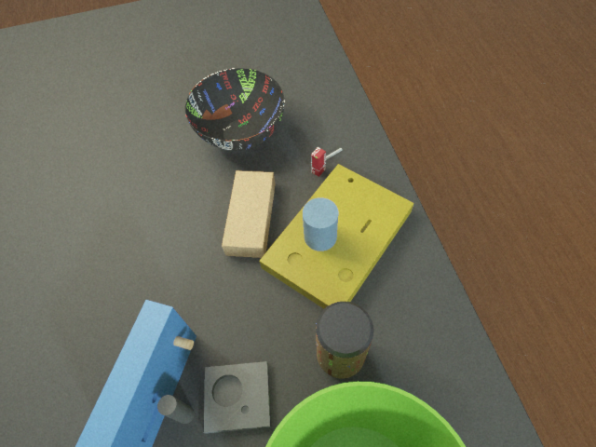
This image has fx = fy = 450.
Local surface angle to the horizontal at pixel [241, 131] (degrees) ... 0°
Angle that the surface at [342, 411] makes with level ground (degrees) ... 78°
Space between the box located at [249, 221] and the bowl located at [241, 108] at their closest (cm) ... 3.7 centimeters
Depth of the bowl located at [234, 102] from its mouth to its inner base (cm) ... 7.5 centimeters
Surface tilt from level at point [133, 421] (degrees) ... 90°
